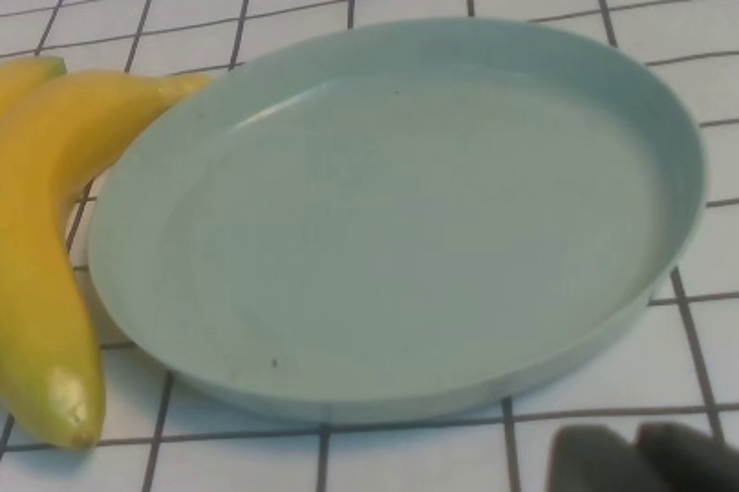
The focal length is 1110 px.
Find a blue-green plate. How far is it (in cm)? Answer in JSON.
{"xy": [401, 218], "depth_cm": 33.6}
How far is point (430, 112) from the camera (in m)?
0.370
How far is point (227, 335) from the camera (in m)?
0.316
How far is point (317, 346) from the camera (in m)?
0.305
